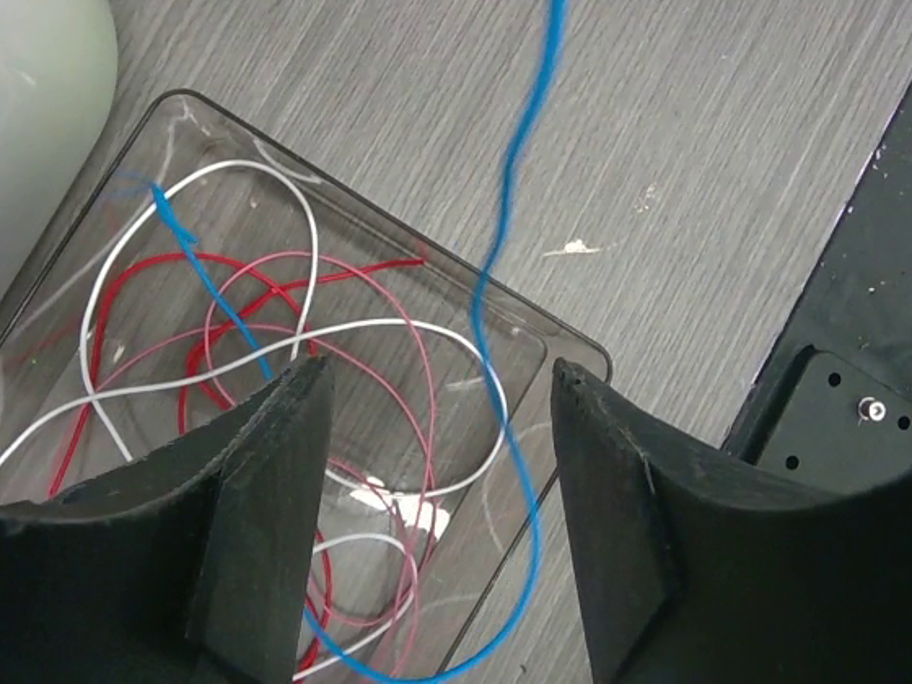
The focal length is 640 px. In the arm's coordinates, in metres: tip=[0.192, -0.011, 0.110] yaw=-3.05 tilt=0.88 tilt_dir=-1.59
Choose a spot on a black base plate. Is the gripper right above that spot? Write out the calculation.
Black base plate: at (894, 326)
Going straight down, the gripper lands at: (410, 343)
Error right in the image ≈ 0.216 m
Error up in the image ≈ 0.005 m
Image right, in the arm's axes = (cos(yaw), sin(yaw)) = (cos(-3.05), sin(-3.05)) = (-0.996, -0.091)
Image up, in the arm's axes = (-sin(yaw), cos(yaw)) = (0.091, -0.996)
Move = error right * image right + error up * image up = 0.216 * (-0.996, -0.091) + 0.005 * (0.091, -0.996) = (-0.215, -0.025) m
New position = tip + move = (0.192, -0.011) + (-0.215, -0.025) = (-0.023, -0.036) m
Distance to move = sqrt((-0.215)^2 + (-0.025)^2) = 0.216 m
Lined up (within 0.02 m)? 0.216 >= 0.02, so no
